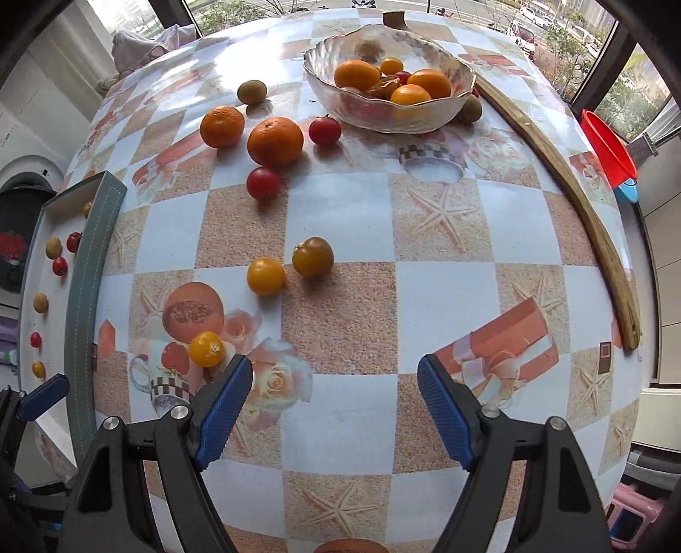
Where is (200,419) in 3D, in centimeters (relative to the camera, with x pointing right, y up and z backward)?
(-4.2, -4.0, -6.7)

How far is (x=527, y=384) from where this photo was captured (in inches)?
4.90

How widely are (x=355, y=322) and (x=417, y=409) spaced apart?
62 mm

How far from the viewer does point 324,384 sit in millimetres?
138

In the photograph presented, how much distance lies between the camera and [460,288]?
0.465 ft

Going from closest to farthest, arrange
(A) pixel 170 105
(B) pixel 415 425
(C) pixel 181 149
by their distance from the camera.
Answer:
(B) pixel 415 425 < (C) pixel 181 149 < (A) pixel 170 105

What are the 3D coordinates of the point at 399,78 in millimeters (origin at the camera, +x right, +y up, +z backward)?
(54, 175, -158)

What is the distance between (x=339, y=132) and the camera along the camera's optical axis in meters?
0.158

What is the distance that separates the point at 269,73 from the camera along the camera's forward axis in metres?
0.202

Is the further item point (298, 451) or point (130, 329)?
point (130, 329)

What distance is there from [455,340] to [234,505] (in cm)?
18.2

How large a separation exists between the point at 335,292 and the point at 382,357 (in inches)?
1.78

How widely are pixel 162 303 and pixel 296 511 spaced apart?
16.9 centimetres

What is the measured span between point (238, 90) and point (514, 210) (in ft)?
0.820

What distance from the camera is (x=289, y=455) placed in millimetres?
131

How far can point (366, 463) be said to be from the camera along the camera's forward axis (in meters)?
0.126

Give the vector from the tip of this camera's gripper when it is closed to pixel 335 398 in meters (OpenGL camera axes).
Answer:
(0.000, -0.023, -0.007)

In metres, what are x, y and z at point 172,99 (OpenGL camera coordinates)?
(-0.205, 0.243, -0.216)

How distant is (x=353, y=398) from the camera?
13.5 cm

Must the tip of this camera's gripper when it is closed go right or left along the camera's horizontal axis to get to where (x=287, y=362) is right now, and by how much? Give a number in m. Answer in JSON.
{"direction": "left", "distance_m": 0.027}

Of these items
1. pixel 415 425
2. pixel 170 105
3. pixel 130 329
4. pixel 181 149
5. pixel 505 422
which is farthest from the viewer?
pixel 170 105

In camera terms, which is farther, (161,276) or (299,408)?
(161,276)

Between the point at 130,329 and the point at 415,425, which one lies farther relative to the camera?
the point at 130,329

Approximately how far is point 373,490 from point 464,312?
0.394ft

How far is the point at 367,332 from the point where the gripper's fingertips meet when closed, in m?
0.026

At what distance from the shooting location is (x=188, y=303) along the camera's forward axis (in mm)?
156

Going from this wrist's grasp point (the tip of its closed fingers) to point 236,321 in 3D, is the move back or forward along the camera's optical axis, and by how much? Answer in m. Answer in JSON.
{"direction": "forward", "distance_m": 0.021}
